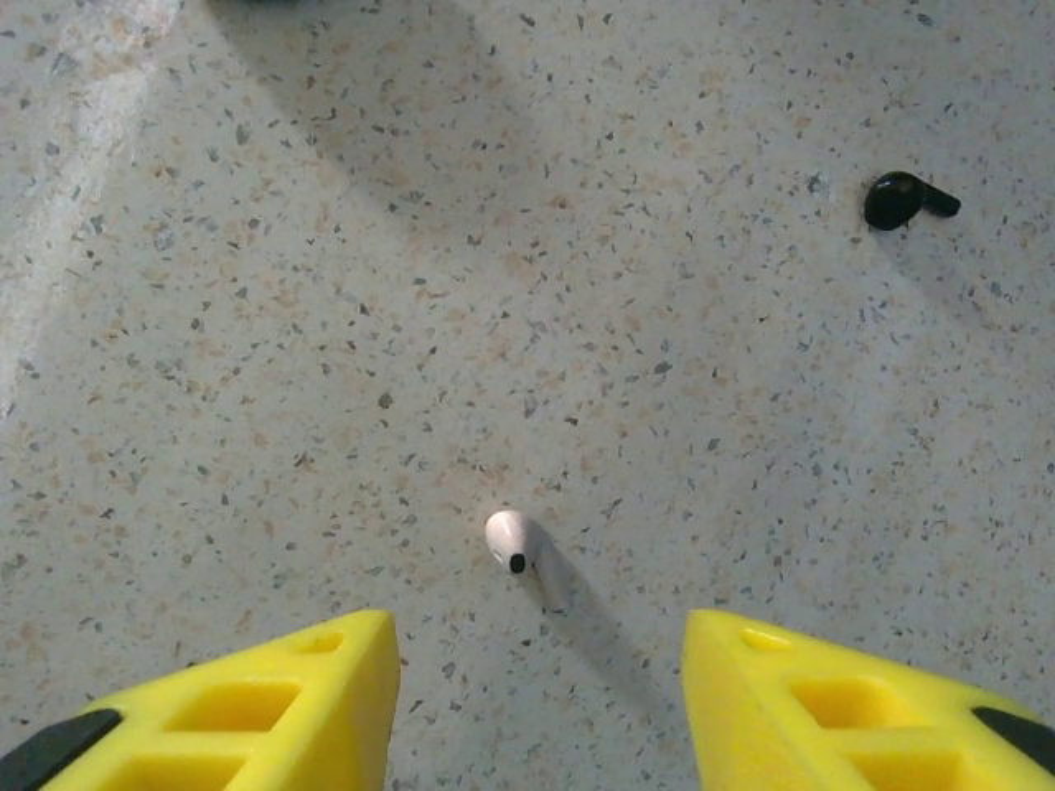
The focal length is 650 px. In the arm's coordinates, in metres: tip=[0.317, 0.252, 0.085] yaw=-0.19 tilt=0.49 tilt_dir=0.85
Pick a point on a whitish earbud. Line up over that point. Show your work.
Whitish earbud: at (515, 544)
Spot straight below the gripper: (461, 528)
Gap right in the picture ≈ 0.010 m
Gap up in the picture ≈ 0.000 m
Picture right, in the arm's axes = (cos(yaw), sin(yaw)) = (cos(-0.19), sin(-0.19)) = (0.982, -0.189)
Picture up, in the arm's axes = (-sin(yaw), cos(yaw)) = (0.189, 0.982)
Move = gap right × picture right + gap up × picture up = 0.010 × (0.982, -0.189) + 0.000 × (0.189, 0.982) = (0.010, -0.002) m
Goal = tip + move = (0.317, 0.252) + (0.010, -0.002) = (0.327, 0.250) m
Length of the move = √(0.010² + (-0.002)²) = 0.010 m
Lined up before moving (within 0.02 m)? 0.010 < 0.02, so yes
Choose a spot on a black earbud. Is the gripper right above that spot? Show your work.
Black earbud: at (907, 200)
Spot straight below the gripper: (461, 528)
Gap right in the picture ≈ 0.128 m
Gap up in the picture ≈ 0.089 m
Picture right, in the arm's axes = (cos(yaw), sin(yaw)) = (cos(-0.19), sin(-0.19)) = (0.982, -0.189)
Picture up, in the arm's axes = (-sin(yaw), cos(yaw)) = (0.189, 0.982)
Move = gap right × picture right + gap up × picture up = 0.128 × (0.982, -0.189) + 0.089 × (0.189, 0.982) = (0.143, 0.063) m
Goal = tip + move = (0.317, 0.252) + (0.143, 0.063) = (0.460, 0.315) m
Length of the move = √(0.143² + 0.063²) = 0.156 m
Lined up (within 0.02 m)? 0.156 ≥ 0.02, so no
